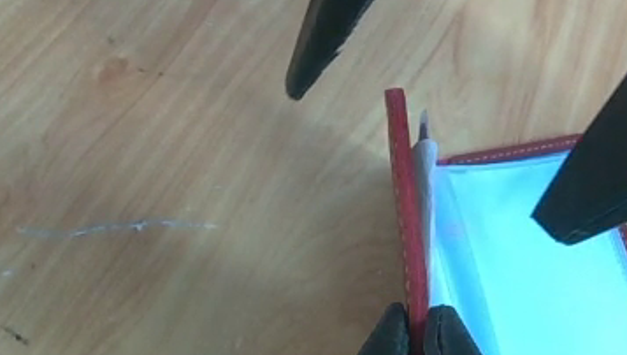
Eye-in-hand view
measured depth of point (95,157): 19.9 cm
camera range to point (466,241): 21.2 cm
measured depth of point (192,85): 21.5 cm
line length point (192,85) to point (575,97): 13.4 cm
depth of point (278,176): 21.3 cm
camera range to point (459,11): 25.8 cm
